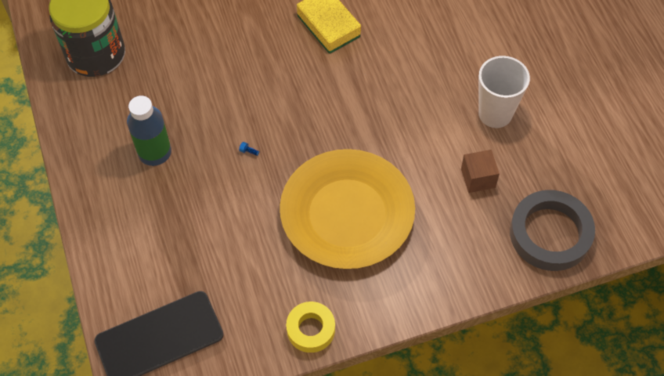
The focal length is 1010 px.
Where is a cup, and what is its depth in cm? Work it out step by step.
Pixel: (503, 83)
Opposite edges: (502, 126), (505, 56)
Span in pixels = sqrt((505 - 502)**2 + (126 - 56)**2) = 70 px
Physical span ~ 10.2 cm
Distance from the camera = focal length * physical span / span in pixels = 1010 * 10.2 / 70 = 147.2 cm
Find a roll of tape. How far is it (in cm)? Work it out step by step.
Pixel: (307, 313)
Opposite edges: (310, 301), (310, 352)
Span in pixels = 352 - 301 = 51 px
Physical span ~ 6.5 cm
Distance from the camera = focal length * physical span / span in pixels = 1010 * 6.5 / 51 = 128.7 cm
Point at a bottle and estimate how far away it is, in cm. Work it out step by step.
Pixel: (148, 131)
Opposite edges: (130, 135), (164, 125)
Span in pixels = sqrt((164 - 130)**2 + (135 - 125)**2) = 35 px
Physical span ~ 4.7 cm
Distance from the camera = focal length * physical span / span in pixels = 1010 * 4.7 / 35 = 135.6 cm
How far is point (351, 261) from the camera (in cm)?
133.1
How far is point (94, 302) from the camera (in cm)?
132.3
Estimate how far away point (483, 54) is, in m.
1.513
